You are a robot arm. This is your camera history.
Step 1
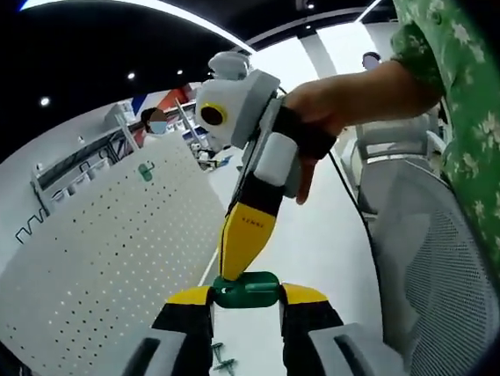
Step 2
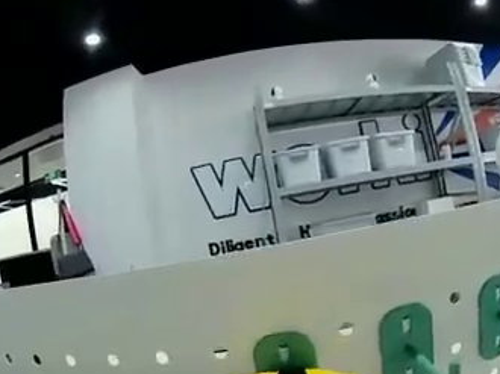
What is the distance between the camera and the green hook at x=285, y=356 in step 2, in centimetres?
That's 11.4 centimetres.

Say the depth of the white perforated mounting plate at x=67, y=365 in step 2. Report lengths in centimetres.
Somewhere near 12.0 centimetres.

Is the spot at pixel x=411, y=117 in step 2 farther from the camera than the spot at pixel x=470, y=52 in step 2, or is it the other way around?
I'd go with the spot at pixel x=411, y=117 in step 2.

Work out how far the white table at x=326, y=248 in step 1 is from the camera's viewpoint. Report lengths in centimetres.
37.6 centimetres.

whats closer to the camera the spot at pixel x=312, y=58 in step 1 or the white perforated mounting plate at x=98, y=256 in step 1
The closer one is the white perforated mounting plate at x=98, y=256 in step 1.

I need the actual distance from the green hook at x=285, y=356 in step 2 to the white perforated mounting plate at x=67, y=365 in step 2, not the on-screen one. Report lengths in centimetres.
They're about 10.7 centimetres apart.

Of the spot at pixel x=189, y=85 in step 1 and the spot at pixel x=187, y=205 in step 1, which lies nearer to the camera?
The spot at pixel x=187, y=205 in step 1 is closer.

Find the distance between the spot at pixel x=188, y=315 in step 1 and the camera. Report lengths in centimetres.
Maybe 6.7 centimetres.

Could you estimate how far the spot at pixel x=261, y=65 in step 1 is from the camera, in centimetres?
Somewhere near 475.3 centimetres.

